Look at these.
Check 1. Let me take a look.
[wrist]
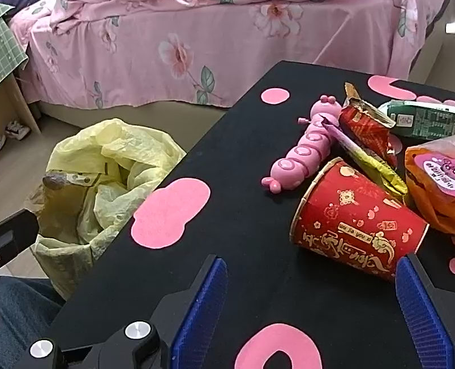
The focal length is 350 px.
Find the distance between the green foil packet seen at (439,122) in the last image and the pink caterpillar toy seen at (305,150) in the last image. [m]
0.153 m

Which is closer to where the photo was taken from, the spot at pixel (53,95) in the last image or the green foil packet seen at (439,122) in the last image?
the green foil packet seen at (439,122) in the last image

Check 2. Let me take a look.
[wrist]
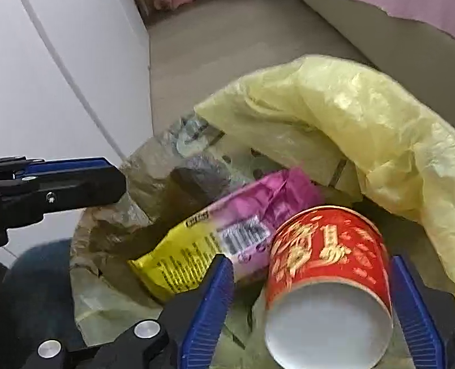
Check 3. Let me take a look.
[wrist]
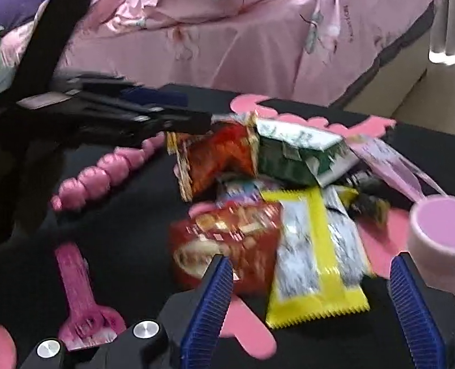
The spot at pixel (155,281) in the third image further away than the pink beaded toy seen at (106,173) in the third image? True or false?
false

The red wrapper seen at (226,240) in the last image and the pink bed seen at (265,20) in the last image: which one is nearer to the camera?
the red wrapper

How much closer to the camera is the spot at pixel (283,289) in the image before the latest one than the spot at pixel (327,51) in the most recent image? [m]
0.468 m

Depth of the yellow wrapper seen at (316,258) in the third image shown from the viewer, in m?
0.214 m

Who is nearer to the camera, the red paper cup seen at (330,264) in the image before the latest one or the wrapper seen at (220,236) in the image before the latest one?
the red paper cup

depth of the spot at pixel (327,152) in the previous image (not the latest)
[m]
0.200 m

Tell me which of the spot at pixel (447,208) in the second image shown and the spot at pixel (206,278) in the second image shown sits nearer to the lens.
the spot at pixel (206,278) in the second image shown

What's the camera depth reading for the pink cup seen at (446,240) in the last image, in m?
0.154 m

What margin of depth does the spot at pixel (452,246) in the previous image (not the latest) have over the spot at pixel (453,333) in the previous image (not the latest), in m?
0.059 m

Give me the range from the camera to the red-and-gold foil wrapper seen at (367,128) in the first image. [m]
0.287 m

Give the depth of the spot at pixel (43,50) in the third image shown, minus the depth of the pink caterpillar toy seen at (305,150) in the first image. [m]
-0.144 m

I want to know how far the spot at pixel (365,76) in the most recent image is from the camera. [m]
0.852 m

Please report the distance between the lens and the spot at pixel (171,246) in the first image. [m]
0.297 m

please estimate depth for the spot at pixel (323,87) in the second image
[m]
0.196 m

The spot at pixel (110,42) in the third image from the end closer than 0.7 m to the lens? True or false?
false

